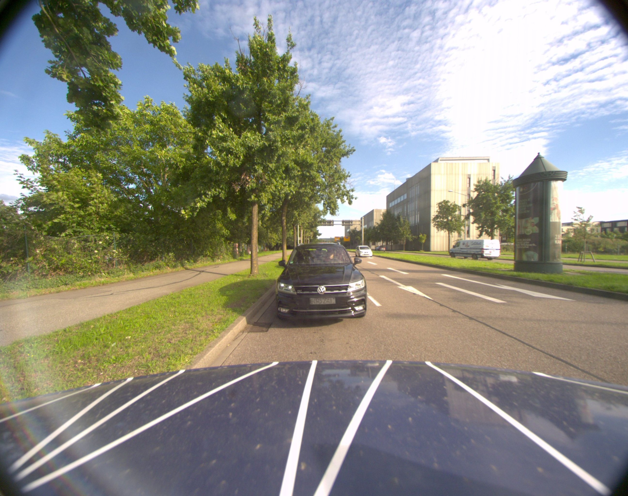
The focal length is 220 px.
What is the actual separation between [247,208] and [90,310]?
7760 mm

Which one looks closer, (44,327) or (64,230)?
(44,327)

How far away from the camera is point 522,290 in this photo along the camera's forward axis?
7468mm

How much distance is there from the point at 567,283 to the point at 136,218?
777 inches

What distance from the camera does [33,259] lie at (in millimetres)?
6485

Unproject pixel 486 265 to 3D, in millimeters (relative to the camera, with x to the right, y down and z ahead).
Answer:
(10648, 932, 13723)

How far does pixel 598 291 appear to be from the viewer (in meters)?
6.28

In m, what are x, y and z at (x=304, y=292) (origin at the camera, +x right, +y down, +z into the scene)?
(-0.19, 0.74, 3.89)

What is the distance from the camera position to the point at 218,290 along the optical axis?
318 inches

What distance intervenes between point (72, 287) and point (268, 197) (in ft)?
23.7

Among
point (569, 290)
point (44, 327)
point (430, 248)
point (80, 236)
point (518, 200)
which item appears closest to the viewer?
point (44, 327)

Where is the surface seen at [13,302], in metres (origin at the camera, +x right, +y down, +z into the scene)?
(-7.58, 1.31, 5.54)

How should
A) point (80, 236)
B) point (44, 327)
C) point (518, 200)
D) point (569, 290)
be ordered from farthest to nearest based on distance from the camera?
point (518, 200), point (80, 236), point (569, 290), point (44, 327)

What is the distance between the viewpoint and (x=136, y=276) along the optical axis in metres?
9.66

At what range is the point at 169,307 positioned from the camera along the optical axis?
228 inches

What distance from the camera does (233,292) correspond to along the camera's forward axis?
304 inches

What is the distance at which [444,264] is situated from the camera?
1405 cm

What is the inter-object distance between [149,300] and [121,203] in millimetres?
10113

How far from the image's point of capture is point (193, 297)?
6.87 meters

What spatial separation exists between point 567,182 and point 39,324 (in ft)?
56.8

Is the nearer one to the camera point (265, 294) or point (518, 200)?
point (265, 294)

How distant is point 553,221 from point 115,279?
18.0 m
